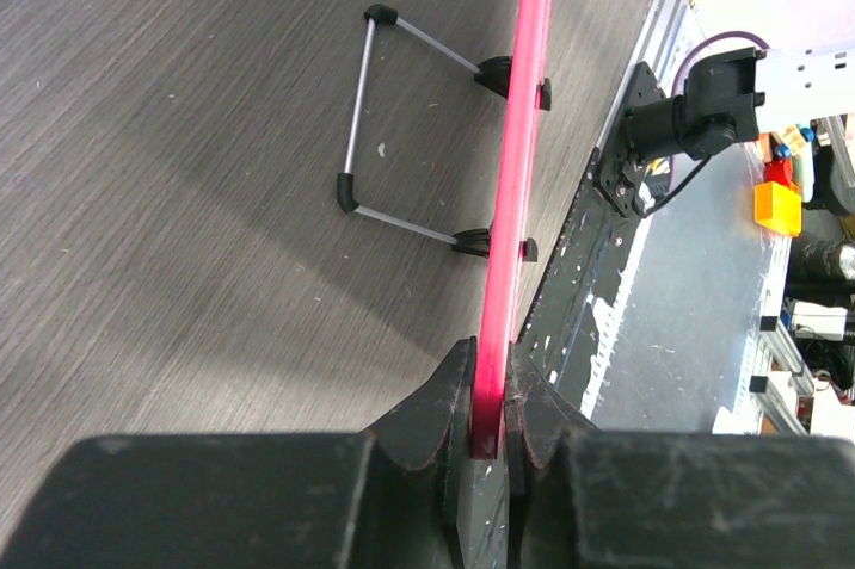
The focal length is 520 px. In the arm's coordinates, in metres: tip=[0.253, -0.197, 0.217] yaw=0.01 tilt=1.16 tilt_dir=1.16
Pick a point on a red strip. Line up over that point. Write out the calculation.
Red strip: pixel (499, 328)
Spot straight below the gripper: (248, 351)
Error right in the picture ≈ -0.026 m, ignoring height (the point only appears right of the landing spot because of the viewpoint)
Error up in the picture ≈ 0.005 m
Picture right, in the arm's axes = (cos(yaw), sin(yaw)) = (cos(0.01), sin(0.01)) = (1.000, 0.010)
Picture up, in the arm's axes = (-sin(yaw), cos(yaw)) = (-0.010, 1.000)
Move = error right × picture right + error up × picture up = -0.026 × (1.000, 0.010) + 0.005 × (-0.010, 1.000) = (-0.026, 0.005) m
Target = tip + move = (0.253, -0.197) + (-0.026, 0.005) = (0.227, -0.192) m
Distance to move = √((-0.026)² + 0.005²) = 0.026 m
Lined up already (within 0.02 m)? 0.026 ≥ 0.02, so no
